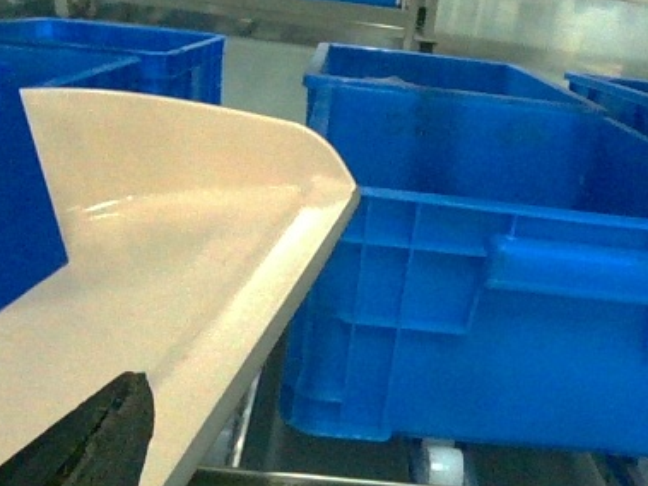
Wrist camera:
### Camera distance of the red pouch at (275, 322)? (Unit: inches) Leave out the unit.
No red pouch in this image.

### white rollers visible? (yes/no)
Yes.

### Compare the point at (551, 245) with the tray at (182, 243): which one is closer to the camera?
tray at (182, 243)

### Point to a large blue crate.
(556, 279)

